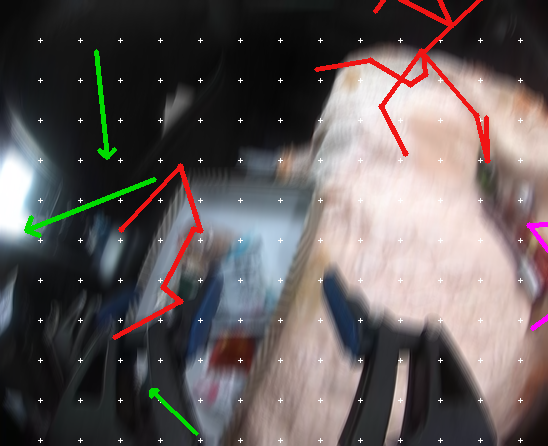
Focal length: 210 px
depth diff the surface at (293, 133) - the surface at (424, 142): 18 inches
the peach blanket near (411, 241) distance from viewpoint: 6 inches
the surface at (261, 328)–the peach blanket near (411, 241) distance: 6 inches
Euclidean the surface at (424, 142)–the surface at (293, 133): 20 inches
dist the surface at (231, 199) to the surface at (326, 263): 6 inches
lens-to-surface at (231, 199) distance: 11 inches
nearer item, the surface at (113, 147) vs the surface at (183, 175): the surface at (113, 147)
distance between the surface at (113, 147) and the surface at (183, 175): 6 inches
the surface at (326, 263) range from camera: 7 inches
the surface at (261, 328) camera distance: 7 inches
